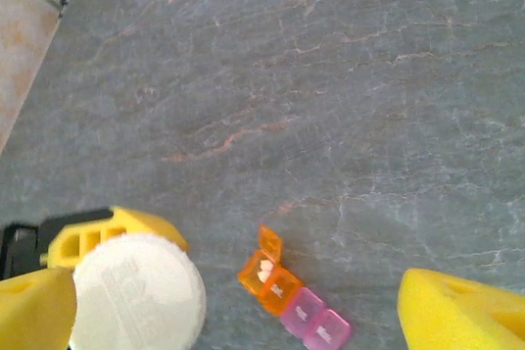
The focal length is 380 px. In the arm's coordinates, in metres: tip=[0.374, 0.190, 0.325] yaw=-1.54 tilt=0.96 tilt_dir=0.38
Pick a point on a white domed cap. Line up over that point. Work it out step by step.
White domed cap: pixel (139, 287)
Where the gripper would land: (385, 306)
Error right in the image ≈ -0.036 m
Error up in the image ≈ 0.001 m
Image right, in the arm's axes = (cos(yaw), sin(yaw)) = (cos(-1.54), sin(-1.54)) = (0.031, -1.000)
Image up, in the arm's axes = (-sin(yaw), cos(yaw)) = (1.000, 0.031)
Move = error right × image right + error up × image up = -0.036 × (0.031, -1.000) + 0.001 × (1.000, 0.031) = (0.000, 0.036) m
New position = tip + move = (0.374, 0.190) + (0.000, 0.036) = (0.374, 0.226) m
Length of the move = √(0.000² + 0.036²) = 0.036 m
Lined up to begin with (within 0.02 m)? 0.036 ≥ 0.02, so no
